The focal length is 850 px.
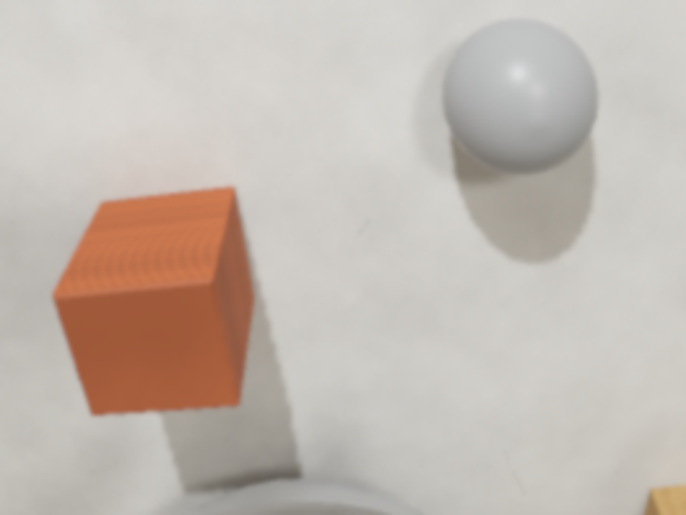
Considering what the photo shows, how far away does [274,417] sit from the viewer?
11.26 inches

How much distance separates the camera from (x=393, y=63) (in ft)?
0.746

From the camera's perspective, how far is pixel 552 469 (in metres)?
0.300

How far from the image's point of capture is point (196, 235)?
0.714ft

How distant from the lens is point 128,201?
0.242 meters

